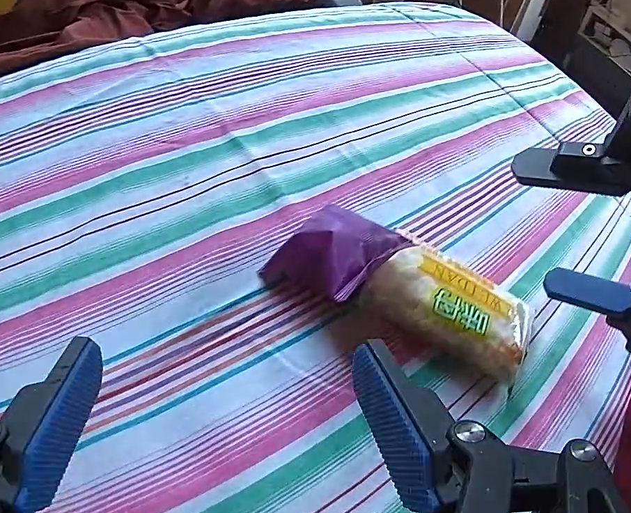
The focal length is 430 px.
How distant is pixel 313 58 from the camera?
35.5cm

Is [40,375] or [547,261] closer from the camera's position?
[40,375]

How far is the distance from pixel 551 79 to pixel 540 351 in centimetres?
45.1

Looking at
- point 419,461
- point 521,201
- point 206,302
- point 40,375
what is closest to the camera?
point 419,461

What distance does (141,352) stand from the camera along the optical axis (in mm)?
174

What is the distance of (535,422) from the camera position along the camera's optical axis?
0.199m

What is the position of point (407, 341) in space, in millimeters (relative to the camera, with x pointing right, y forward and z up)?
(48, 213, -43)

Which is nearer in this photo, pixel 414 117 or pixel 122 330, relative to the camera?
pixel 122 330

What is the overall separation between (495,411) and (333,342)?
9.6cm

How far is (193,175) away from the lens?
242mm

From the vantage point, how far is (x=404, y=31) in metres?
0.446

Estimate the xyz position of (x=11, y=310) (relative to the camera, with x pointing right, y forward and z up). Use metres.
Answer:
(-0.141, 0.164, -0.028)

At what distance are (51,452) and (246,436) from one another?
0.345 feet

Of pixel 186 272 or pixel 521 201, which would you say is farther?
pixel 521 201

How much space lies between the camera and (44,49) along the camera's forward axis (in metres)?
0.281

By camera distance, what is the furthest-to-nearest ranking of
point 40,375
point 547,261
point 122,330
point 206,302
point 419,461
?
point 547,261
point 206,302
point 122,330
point 40,375
point 419,461

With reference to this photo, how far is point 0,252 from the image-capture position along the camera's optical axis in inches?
6.97

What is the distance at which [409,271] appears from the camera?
21.4cm

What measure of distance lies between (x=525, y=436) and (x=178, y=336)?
185 millimetres

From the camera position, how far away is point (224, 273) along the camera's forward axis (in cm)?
20.9

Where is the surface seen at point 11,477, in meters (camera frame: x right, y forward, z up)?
(-0.053, 0.056, -0.043)

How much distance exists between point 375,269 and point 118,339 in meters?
0.123

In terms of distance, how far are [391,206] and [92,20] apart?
0.366 metres
